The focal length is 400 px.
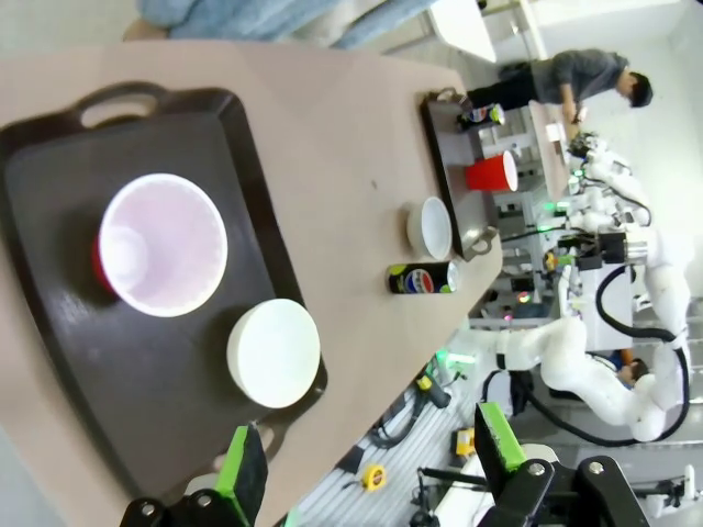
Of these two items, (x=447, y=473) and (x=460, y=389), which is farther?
(x=460, y=389)

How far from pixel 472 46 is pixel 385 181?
3.048 feet

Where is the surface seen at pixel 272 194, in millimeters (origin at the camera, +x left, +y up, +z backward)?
(95, 91, -472)

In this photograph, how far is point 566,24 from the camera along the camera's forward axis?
3043 mm

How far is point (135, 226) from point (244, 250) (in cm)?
13.6

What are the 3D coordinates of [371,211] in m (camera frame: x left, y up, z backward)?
(-0.033, 0.093, -0.634)

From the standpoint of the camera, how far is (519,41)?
137.46 inches

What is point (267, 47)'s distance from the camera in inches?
18.54

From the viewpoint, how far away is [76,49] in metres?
0.274

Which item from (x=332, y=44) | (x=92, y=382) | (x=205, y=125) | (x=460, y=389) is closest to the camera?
(x=92, y=382)

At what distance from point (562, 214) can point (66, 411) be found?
2890 millimetres

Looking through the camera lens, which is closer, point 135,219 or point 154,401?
point 135,219

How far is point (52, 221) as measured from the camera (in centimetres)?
26.9

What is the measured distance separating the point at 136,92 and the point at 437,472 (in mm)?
904

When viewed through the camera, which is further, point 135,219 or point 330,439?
point 330,439

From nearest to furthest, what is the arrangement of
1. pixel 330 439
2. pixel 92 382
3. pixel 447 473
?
pixel 92 382 < pixel 330 439 < pixel 447 473

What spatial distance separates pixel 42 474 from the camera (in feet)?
0.762

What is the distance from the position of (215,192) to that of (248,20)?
265 millimetres

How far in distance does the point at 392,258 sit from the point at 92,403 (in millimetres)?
507

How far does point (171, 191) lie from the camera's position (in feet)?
0.877

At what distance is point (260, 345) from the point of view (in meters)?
0.379

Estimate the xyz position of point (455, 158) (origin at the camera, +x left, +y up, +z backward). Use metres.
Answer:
(-0.250, 0.266, -0.910)

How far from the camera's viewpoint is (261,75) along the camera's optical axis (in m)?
0.463
